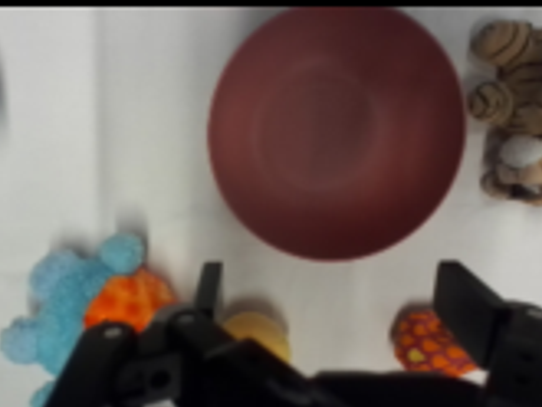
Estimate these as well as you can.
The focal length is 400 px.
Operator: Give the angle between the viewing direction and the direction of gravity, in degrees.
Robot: 11 degrees.
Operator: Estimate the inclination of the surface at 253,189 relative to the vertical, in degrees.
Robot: 30 degrees.
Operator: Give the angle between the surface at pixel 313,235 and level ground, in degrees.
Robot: 66 degrees.
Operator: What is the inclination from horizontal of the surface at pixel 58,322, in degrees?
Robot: 8 degrees.
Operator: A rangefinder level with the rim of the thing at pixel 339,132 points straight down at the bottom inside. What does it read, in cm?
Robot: 5.5 cm.
